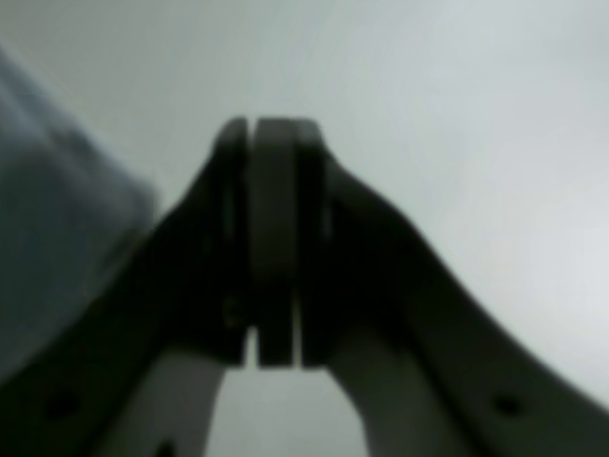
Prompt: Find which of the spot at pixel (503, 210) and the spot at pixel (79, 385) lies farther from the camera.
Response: The spot at pixel (503, 210)

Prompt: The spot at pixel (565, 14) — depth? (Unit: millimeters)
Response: Approximately 155 mm

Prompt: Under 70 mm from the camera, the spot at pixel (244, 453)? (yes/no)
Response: No

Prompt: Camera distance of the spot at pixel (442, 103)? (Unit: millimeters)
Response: Approximately 149 mm

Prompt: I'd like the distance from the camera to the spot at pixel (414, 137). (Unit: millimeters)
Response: Approximately 148 mm

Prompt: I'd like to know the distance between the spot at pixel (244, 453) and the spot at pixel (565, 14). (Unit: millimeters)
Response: Approximately 141 mm

